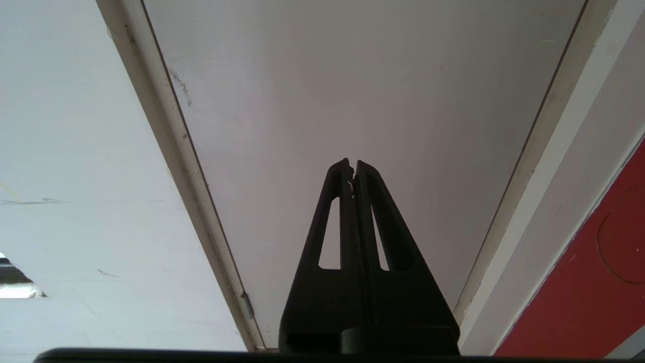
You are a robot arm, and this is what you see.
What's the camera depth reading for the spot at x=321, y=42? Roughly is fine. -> ~39 cm
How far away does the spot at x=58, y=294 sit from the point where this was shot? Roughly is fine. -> ~71 cm
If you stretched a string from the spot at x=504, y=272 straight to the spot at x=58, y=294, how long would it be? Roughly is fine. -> ~94 cm
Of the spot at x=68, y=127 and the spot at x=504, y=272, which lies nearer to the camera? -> the spot at x=68, y=127
